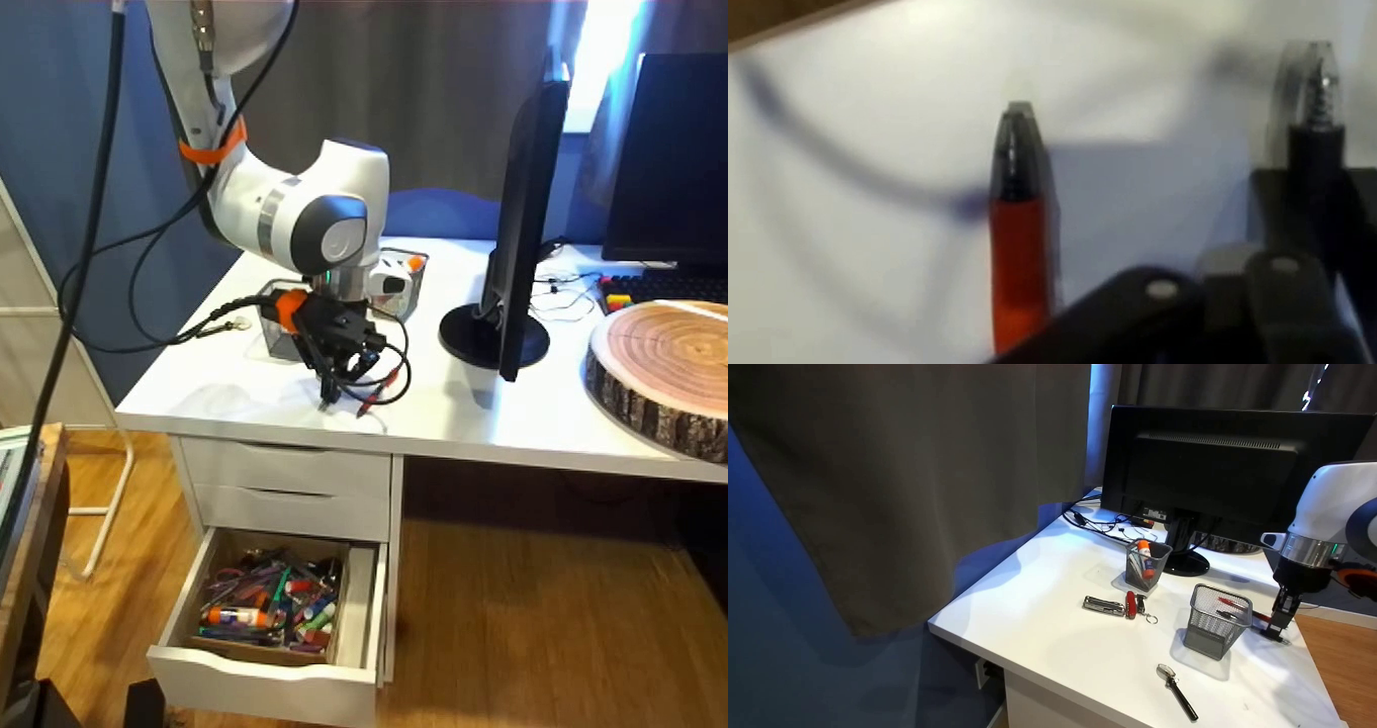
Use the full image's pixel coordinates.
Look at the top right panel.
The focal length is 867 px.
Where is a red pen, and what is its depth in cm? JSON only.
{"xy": [1018, 270], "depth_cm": 15.8}
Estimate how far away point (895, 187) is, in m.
0.165
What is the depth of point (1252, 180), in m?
0.163
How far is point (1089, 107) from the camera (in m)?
0.164
